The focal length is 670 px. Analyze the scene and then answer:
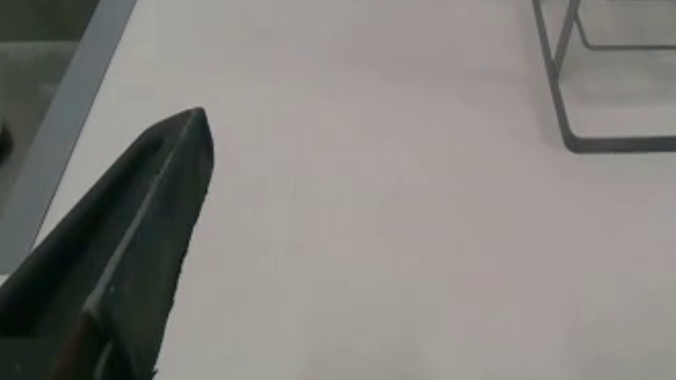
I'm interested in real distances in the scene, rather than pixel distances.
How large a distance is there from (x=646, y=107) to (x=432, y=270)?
0.153 m

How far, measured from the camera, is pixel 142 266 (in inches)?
3.88

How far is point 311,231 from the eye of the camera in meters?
0.309

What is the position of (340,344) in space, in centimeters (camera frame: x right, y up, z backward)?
(0.1, -6.2, -27.4)

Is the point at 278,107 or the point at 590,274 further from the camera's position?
the point at 278,107

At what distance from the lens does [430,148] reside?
33.2 cm

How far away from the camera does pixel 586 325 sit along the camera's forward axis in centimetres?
26.8

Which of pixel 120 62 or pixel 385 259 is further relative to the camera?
pixel 120 62

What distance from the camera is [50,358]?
0.256 feet

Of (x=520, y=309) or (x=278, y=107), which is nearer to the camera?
(x=520, y=309)

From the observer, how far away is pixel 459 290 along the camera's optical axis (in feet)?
0.930

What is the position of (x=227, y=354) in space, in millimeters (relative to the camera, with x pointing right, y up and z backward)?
(-44, -66, -277)

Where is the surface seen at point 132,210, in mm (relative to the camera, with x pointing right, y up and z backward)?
(-29, -3, -100)

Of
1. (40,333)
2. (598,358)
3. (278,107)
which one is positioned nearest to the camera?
(40,333)

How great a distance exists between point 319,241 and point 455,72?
129mm

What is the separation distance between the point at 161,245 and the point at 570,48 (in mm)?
317

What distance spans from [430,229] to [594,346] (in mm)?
87

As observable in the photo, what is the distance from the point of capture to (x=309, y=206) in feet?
1.040

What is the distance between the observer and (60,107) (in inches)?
14.52

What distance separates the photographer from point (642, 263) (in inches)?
11.13

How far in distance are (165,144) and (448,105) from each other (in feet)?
0.837

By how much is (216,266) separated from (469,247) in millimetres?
112

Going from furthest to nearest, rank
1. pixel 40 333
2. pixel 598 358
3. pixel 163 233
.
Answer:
1. pixel 598 358
2. pixel 163 233
3. pixel 40 333
